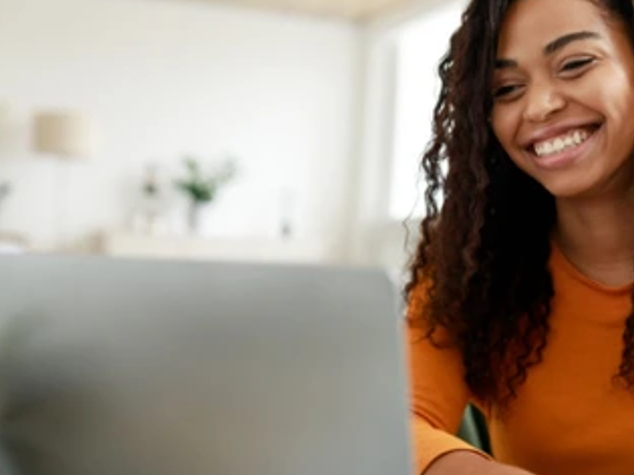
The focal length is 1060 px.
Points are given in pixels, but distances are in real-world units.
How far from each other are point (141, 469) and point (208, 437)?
7cm

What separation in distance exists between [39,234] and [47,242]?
70 millimetres

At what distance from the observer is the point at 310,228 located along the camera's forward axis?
7165mm

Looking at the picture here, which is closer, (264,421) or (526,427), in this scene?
(264,421)

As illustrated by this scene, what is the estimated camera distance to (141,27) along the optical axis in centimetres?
674

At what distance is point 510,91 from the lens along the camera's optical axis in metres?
1.37

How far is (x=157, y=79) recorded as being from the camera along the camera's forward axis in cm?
676

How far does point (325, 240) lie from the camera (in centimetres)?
716

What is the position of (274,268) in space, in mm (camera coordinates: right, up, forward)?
(-25, -19, 632)

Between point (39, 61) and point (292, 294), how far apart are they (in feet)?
20.4

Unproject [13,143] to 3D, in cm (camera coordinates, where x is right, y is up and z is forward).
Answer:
(-183, 56, 644)

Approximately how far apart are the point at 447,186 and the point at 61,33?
5.51m

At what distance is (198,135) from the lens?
683 cm

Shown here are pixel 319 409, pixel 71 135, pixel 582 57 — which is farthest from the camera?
pixel 71 135

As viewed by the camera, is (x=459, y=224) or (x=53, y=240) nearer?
(x=459, y=224)

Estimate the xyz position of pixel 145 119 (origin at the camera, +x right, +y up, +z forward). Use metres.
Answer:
(-1.08, 0.74, 6.72)

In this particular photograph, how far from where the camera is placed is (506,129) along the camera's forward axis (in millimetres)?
1343

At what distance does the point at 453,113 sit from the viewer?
56.7 inches

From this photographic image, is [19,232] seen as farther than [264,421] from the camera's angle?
Yes

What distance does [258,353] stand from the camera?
65cm

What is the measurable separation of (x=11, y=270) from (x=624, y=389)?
2.70ft

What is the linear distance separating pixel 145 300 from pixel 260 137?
6364 millimetres

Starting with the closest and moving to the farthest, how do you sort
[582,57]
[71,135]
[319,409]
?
[319,409], [582,57], [71,135]
